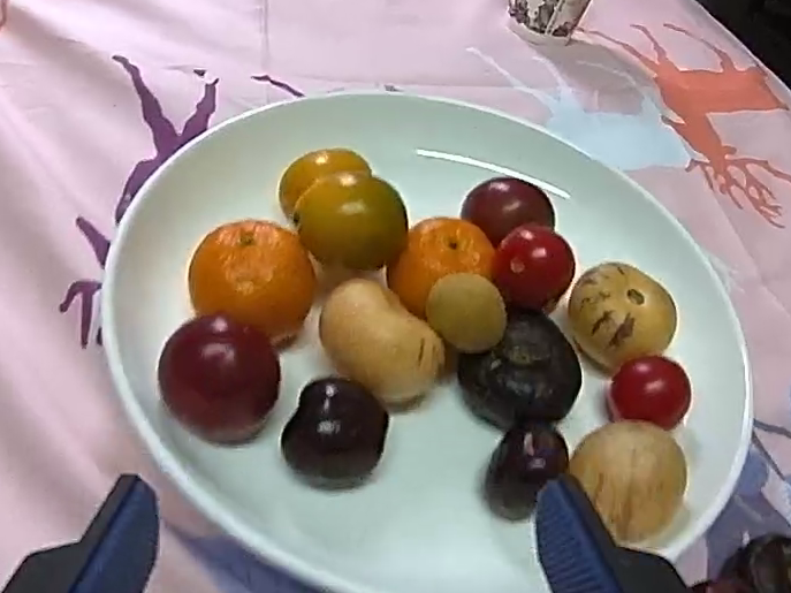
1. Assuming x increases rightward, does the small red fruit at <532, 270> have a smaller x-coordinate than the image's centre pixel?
no
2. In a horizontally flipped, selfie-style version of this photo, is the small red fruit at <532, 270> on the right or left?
left
